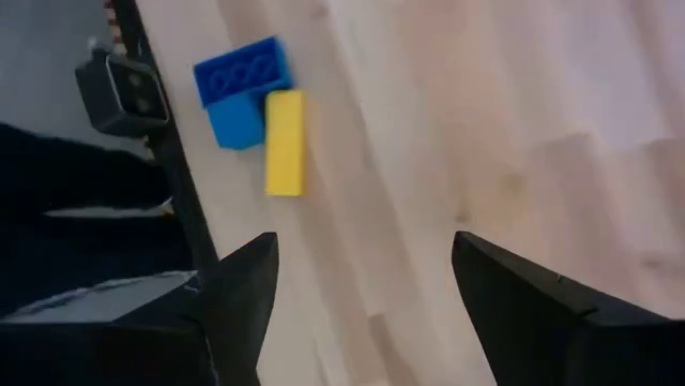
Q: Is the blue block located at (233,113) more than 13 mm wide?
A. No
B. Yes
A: B
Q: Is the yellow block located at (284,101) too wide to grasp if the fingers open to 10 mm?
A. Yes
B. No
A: A
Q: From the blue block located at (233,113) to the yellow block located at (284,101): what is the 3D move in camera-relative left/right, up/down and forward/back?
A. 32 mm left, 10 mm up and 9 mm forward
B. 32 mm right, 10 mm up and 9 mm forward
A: B
